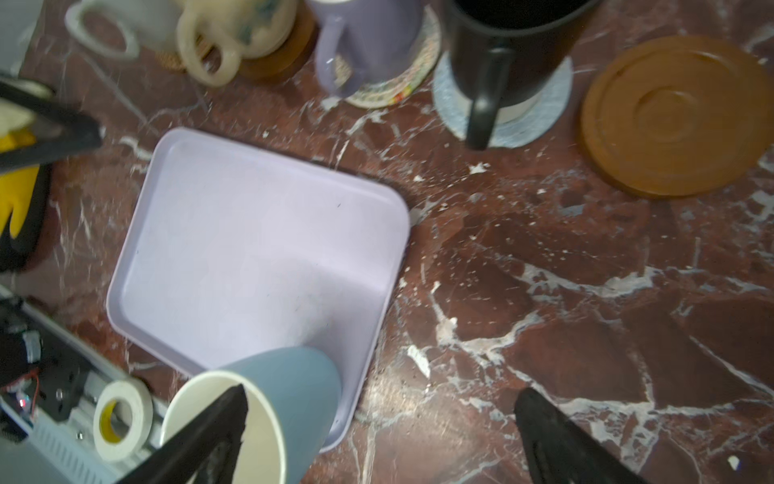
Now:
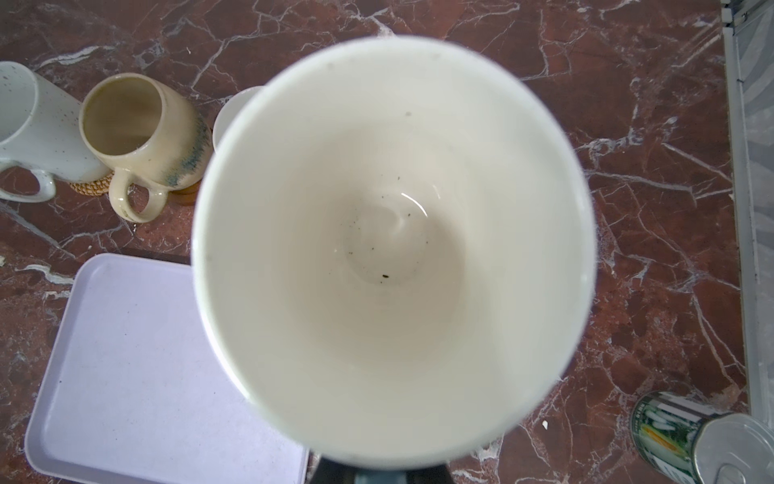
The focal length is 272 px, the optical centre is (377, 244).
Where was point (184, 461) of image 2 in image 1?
[234, 357]
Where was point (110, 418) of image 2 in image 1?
[174, 296]
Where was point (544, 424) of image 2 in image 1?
[732, 460]
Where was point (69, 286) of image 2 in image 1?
[150, 160]
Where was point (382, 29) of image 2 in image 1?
out of view
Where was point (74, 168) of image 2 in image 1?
[156, 26]
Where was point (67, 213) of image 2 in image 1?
[155, 89]
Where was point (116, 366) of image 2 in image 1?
[183, 247]
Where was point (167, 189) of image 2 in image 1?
[240, 50]
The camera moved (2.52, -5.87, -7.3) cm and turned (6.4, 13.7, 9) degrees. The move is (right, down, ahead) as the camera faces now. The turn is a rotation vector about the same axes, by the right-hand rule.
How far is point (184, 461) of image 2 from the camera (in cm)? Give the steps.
In image 1: (234, 357)
Lens distortion: small, but non-square pixels can throw off triangulation
Depth by eye ≈ 29.1 cm
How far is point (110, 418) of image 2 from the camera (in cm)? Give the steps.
In image 1: (174, 296)
Lens distortion: small, but non-square pixels can throw off triangulation
Depth by eye ≈ 30.2 cm
